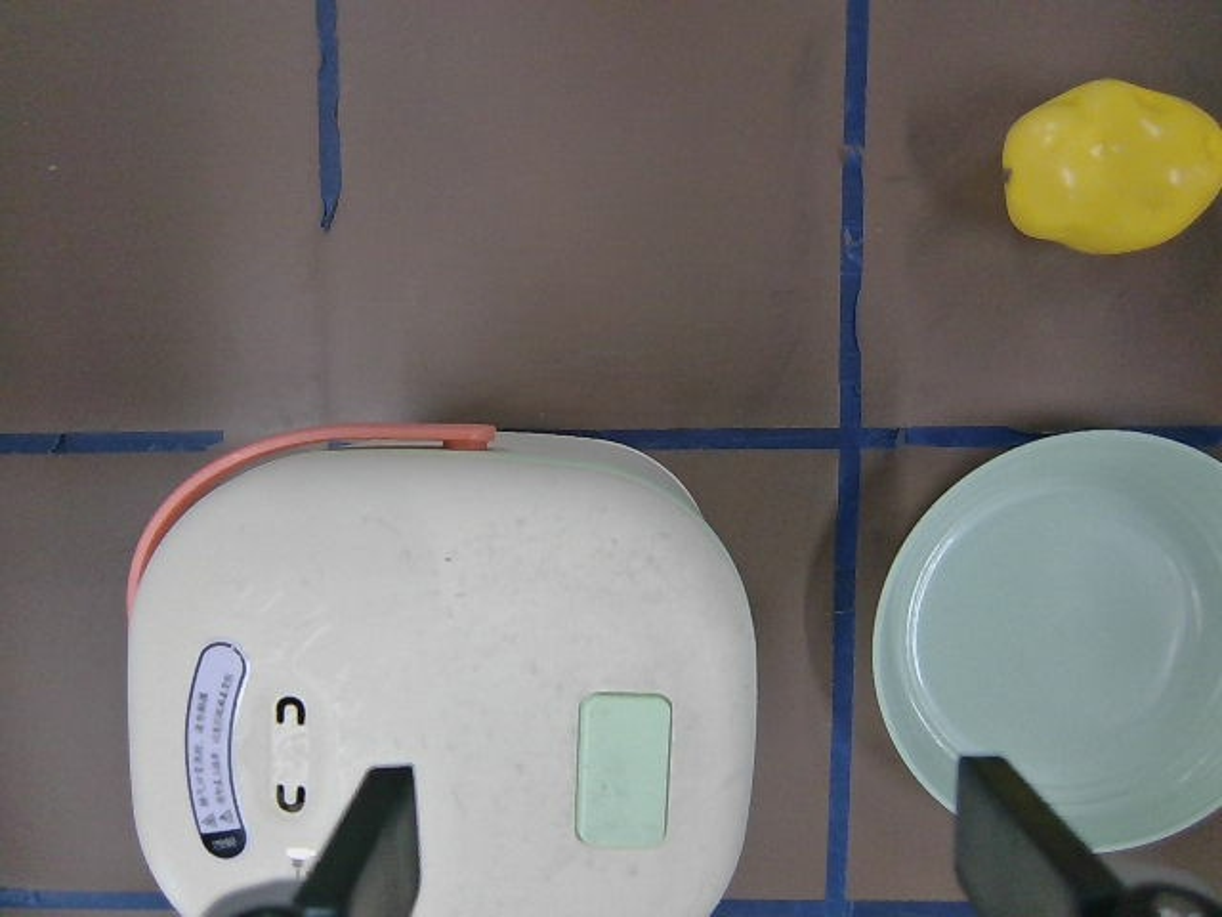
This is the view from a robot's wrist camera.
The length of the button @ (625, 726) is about 45 mm.
